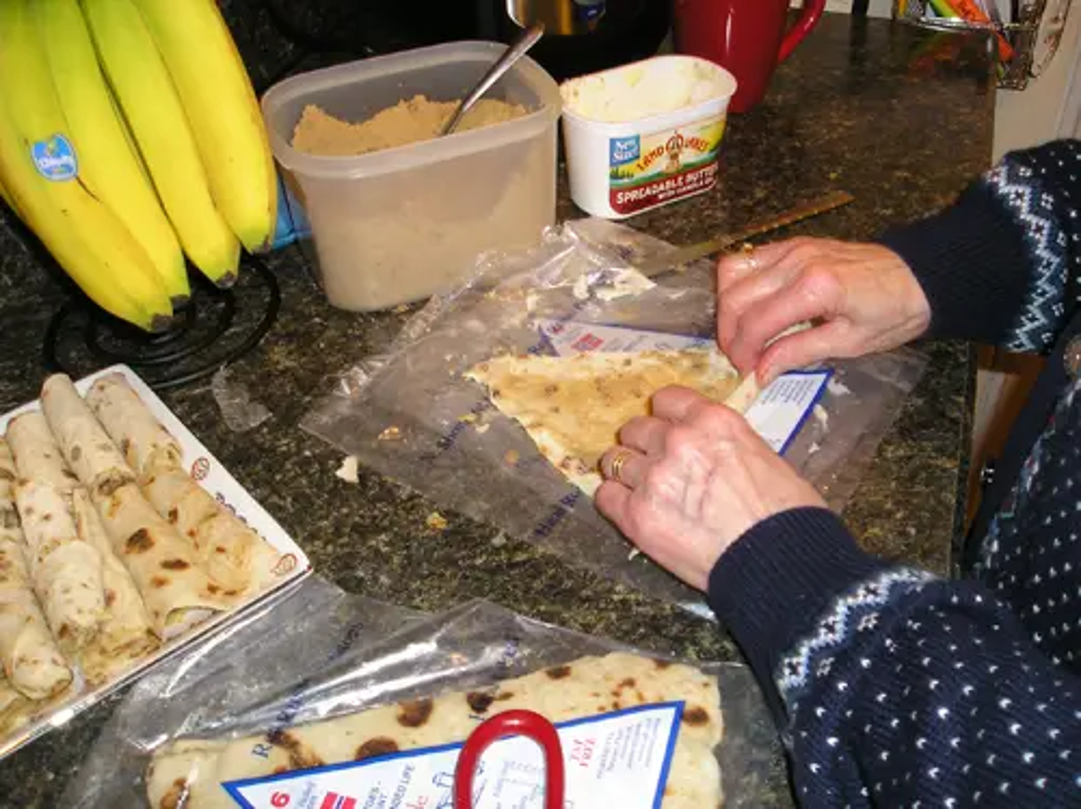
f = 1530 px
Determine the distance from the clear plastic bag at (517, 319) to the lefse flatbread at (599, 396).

10.0 cm

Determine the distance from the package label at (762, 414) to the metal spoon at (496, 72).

30.3 cm

